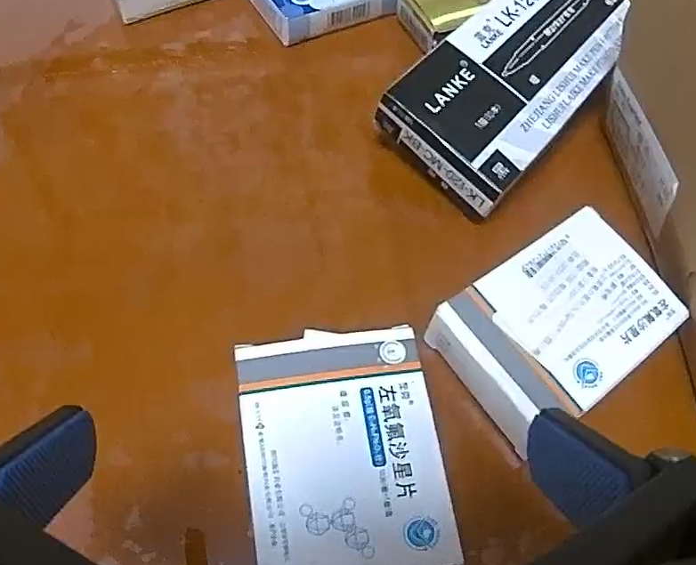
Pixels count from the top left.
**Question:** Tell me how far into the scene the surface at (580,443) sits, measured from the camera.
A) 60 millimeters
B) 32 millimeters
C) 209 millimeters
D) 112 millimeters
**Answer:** D

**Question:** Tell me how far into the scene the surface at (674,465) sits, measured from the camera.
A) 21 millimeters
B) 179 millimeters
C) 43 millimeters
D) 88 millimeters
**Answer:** D

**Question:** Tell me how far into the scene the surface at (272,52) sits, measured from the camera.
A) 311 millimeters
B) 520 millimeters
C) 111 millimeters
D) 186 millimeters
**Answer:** A

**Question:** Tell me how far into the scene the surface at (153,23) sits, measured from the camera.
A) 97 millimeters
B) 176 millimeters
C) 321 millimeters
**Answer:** C

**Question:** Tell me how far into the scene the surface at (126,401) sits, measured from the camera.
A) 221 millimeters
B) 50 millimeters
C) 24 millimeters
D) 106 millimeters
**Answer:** A

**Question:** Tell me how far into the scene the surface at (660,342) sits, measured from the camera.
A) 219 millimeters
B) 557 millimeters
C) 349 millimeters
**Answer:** A

